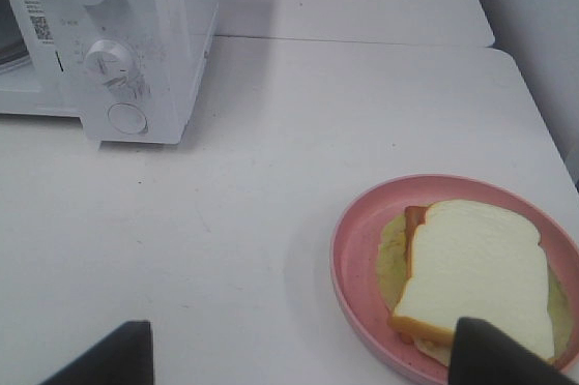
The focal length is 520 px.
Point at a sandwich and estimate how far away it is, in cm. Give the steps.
Position in the image: (480, 269)
Edges: (379, 285), (550, 277)
Apparent size = sqrt((550 - 379)^2 + (285 - 277)^2) = 171 px
Physical size ≈ 12.6 cm
Depth = focal length * physical size / apparent size = 520 * 12.6 / 171 = 38.3 cm
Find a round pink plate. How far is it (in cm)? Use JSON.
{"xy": [345, 288], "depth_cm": 42.3}
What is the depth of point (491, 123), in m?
0.590
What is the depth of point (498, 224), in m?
0.418
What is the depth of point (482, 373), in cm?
10.4
